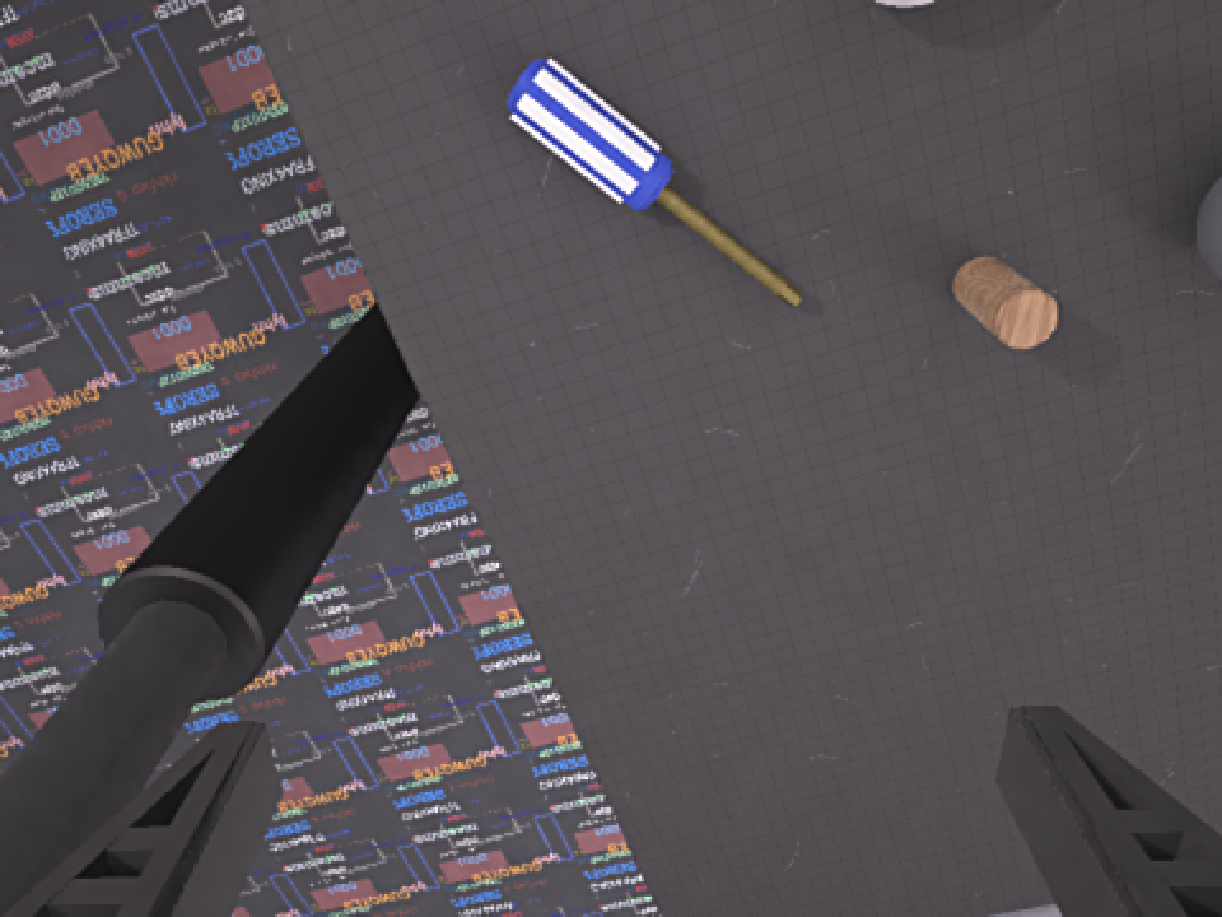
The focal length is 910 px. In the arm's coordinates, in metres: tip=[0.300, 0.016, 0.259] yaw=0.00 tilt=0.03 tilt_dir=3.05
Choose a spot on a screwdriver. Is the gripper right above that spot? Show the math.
Screwdriver: at (619, 159)
Spot straight below the gripper: (641, 213)
Error right in the picture ≈ -0.008 m
Error up in the picture ≈ 0.027 m
Picture right, in the arm's axes = (cos(yaw), sin(yaw)) = (cos(0.00), sin(0.00)) = (1.000, 0.000)
Picture up, in the arm's axes = (-sin(yaw), cos(yaw)) = (0.000, 1.000)
Move = error right * picture right + error up * picture up = -0.008 * (1.000, 0.000) + 0.027 * (0.000, 1.000) = (-0.008, 0.027) m
Target = tip + move = (0.300, 0.016) + (-0.008, 0.027) = (0.292, 0.043) m
Distance to move = sqrt((-0.008)^2 + 0.027^2) = 0.028 m
Lined up (within 0.02 m)? 0.028 >= 0.02, so no
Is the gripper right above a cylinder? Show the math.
Cylinder: at (1006, 301)
Spot straight below the gripper: (641, 213)
Error right in the picture ≈ 0.142 m
Error up in the picture ≈ -0.027 m
Picture right, in the arm's axes = (cos(yaw), sin(yaw)) = (cos(0.00), sin(0.00)) = (1.000, 0.000)
Picture up, in the arm's axes = (-sin(yaw), cos(yaw)) = (0.000, 1.000)
Move = error right * picture right + error up * picture up = 0.142 * (1.000, 0.000) + (-0.027) * (0.000, 1.000) = (0.142, -0.027) m
Target = tip + move = (0.300, 0.016) + (0.142, -0.027) = (0.442, -0.011) m
Distance to move = sqrt(0.142^2 + (-0.027)^2) = 0.145 m
Lined up (within 0.02 m)? 0.145 >= 0.02, so no
